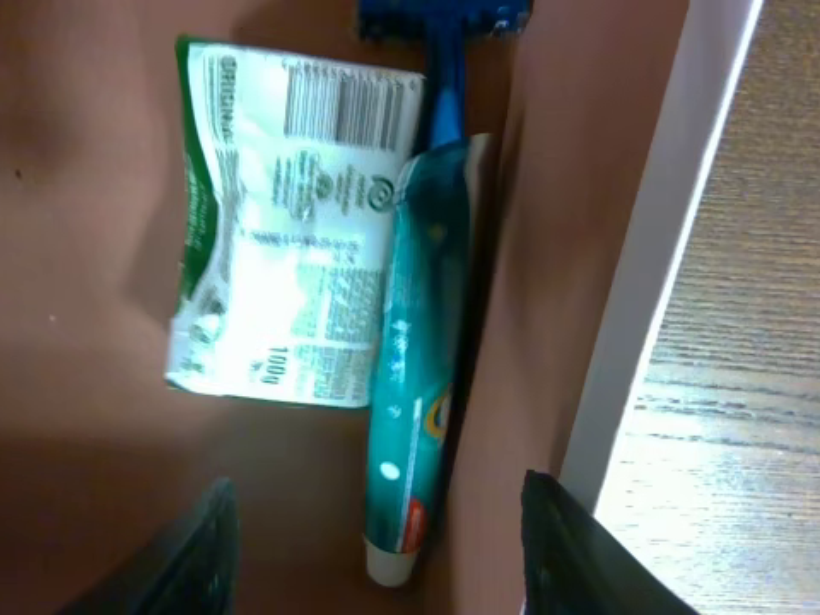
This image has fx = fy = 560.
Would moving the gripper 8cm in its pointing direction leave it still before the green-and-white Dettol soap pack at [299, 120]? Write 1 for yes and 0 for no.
0
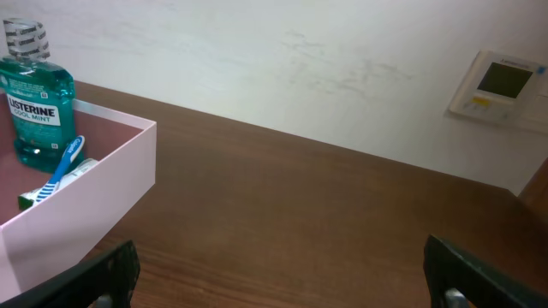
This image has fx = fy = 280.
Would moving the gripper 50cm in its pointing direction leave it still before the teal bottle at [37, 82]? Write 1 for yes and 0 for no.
0
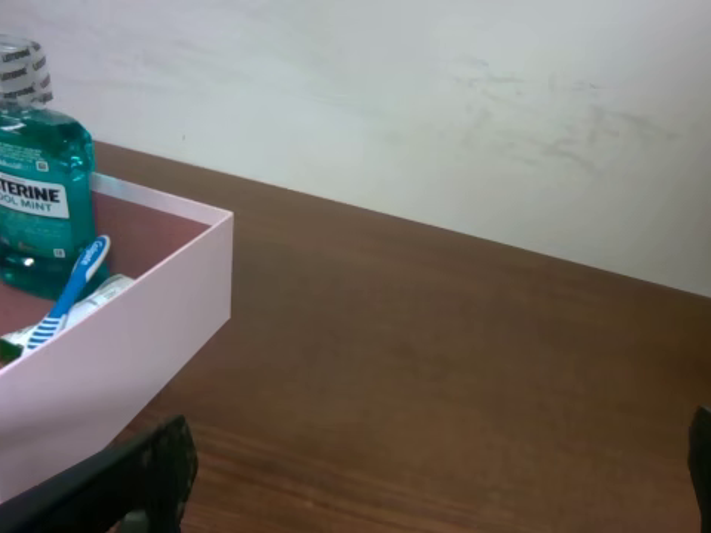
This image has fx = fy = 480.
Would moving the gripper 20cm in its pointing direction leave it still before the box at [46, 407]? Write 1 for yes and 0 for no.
0
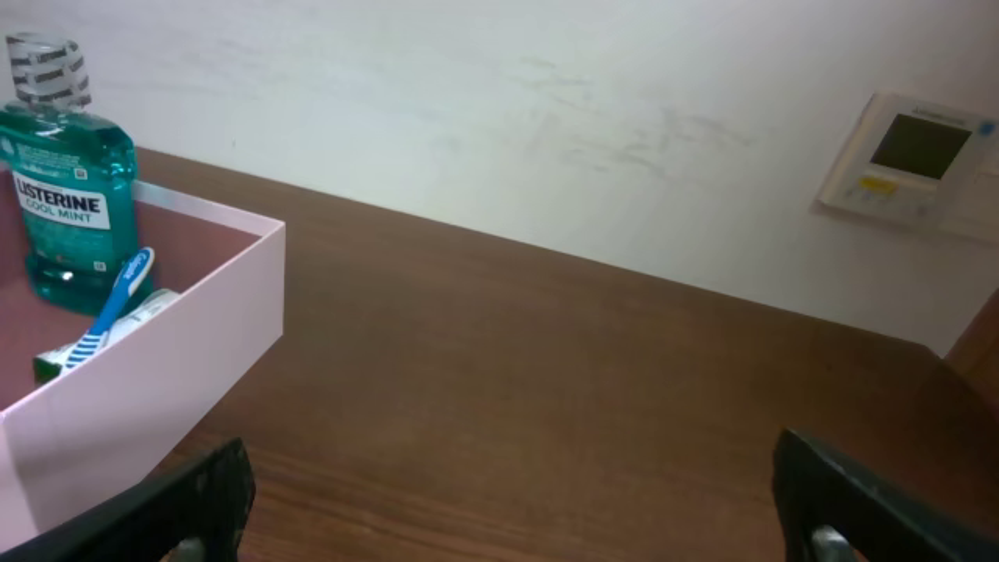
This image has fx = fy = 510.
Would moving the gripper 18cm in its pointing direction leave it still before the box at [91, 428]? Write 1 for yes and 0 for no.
0
